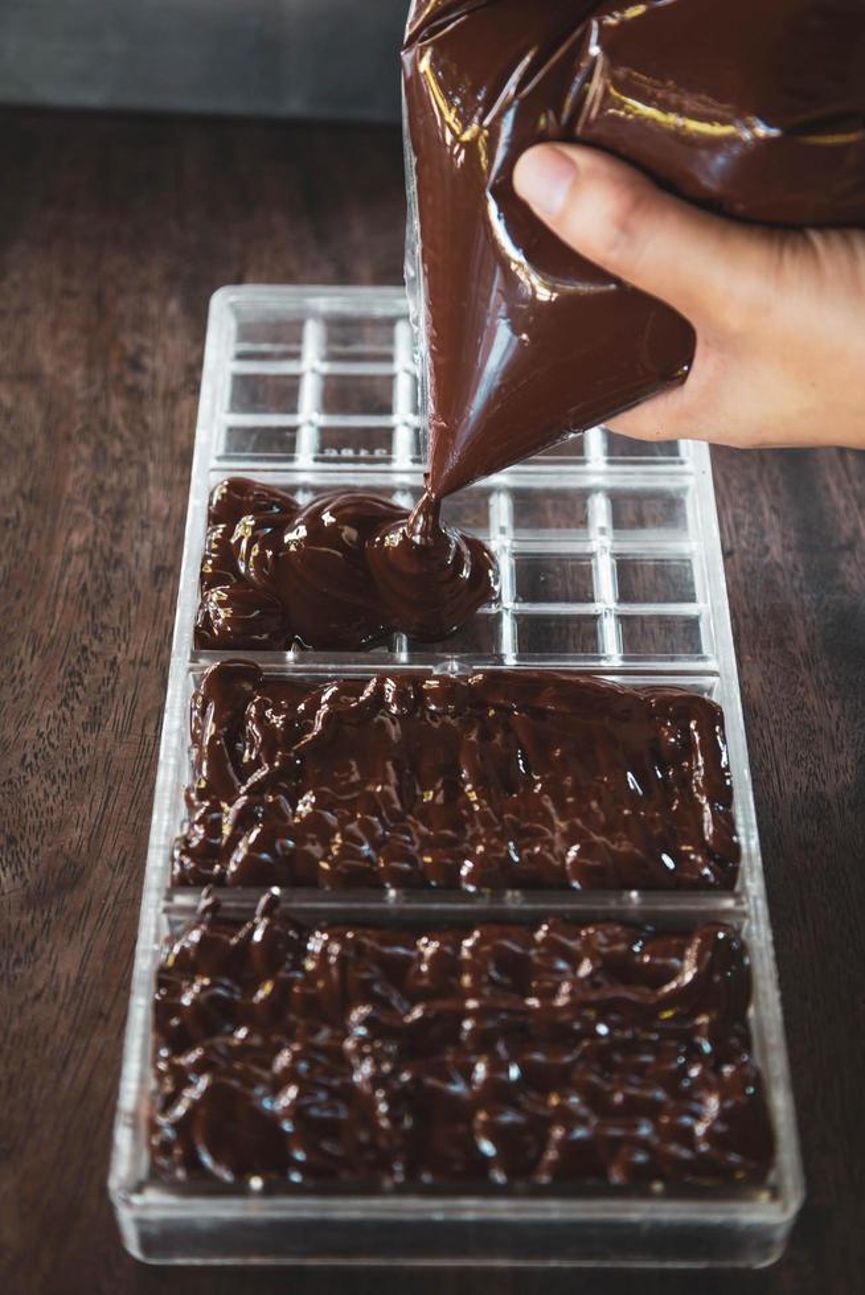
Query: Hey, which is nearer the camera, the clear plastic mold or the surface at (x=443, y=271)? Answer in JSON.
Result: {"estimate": "surface at (x=443, y=271)"}
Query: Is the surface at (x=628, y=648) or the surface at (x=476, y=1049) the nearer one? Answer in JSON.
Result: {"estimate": "surface at (x=476, y=1049)"}
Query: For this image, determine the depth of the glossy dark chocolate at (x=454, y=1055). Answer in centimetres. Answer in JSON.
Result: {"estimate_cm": 43.2}
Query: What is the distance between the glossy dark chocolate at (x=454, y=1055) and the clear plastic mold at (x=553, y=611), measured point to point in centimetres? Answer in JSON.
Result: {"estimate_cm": 13.2}
